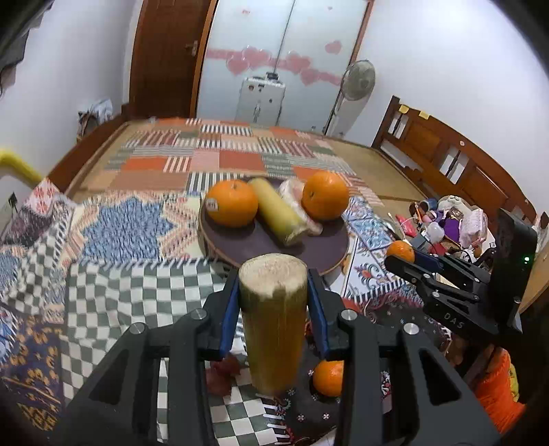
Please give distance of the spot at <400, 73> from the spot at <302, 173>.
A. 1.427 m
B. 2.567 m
A
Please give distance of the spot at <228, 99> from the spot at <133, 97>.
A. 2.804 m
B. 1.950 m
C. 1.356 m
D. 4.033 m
C
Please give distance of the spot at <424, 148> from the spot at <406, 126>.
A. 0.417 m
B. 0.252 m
B
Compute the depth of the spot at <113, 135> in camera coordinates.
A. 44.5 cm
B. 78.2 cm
B
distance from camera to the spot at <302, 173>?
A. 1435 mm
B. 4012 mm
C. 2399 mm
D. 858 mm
D
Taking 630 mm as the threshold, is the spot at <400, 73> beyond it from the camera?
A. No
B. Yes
B
